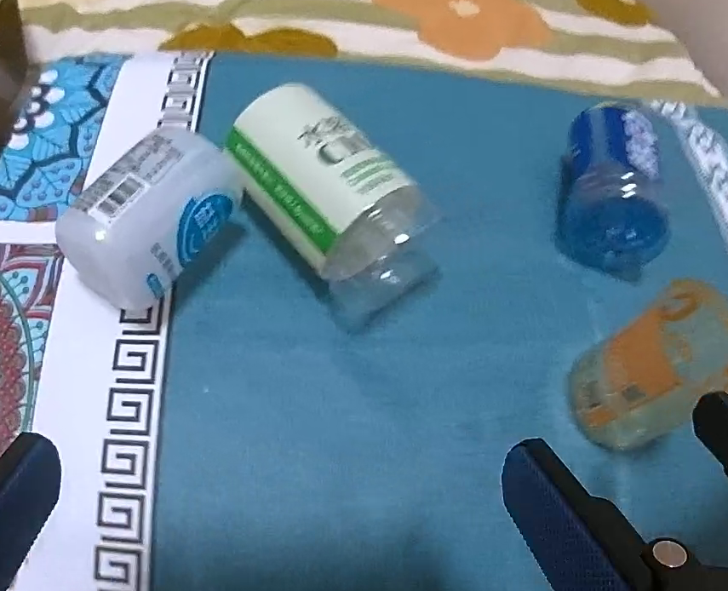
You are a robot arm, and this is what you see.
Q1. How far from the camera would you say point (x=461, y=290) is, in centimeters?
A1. 27.8 centimetres

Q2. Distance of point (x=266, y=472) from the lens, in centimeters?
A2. 21.8 centimetres

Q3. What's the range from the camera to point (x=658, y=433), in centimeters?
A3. 21.9 centimetres

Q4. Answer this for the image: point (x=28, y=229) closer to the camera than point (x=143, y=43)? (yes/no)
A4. yes

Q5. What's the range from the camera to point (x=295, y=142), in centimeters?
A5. 22.9 centimetres

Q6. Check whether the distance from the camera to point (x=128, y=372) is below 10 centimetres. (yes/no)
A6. no

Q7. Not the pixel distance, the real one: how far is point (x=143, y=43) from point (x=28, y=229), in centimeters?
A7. 48.4 centimetres

